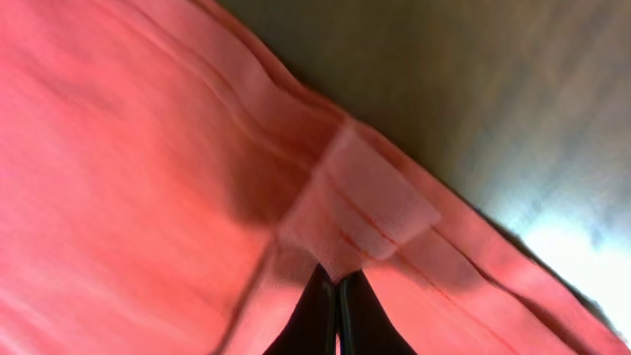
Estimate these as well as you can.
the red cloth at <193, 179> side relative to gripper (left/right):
left
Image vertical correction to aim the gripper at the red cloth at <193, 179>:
up
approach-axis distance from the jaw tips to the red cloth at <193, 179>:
3.0 cm
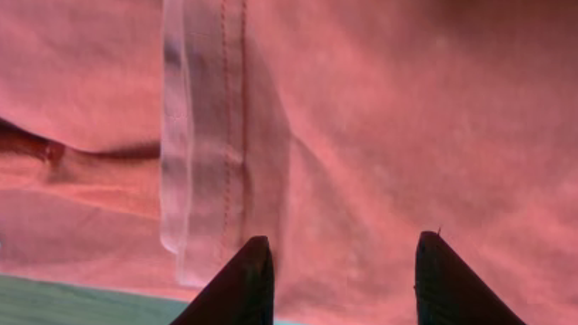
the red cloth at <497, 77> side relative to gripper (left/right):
right
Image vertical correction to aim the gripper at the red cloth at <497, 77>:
up
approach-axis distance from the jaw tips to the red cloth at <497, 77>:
7.0 cm
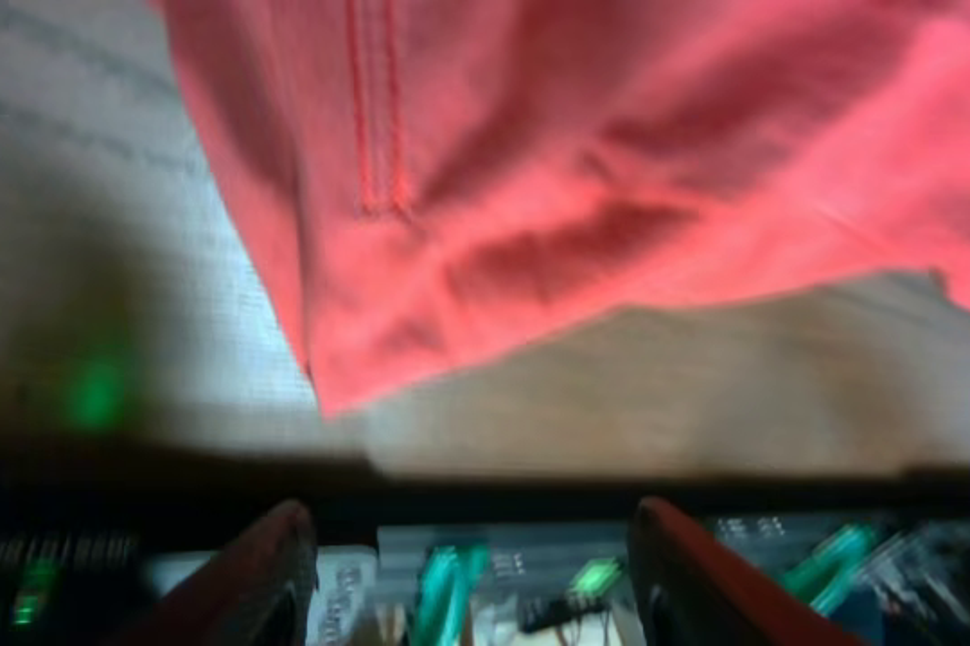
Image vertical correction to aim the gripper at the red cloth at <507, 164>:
up
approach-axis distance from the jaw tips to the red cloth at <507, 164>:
4.8 cm
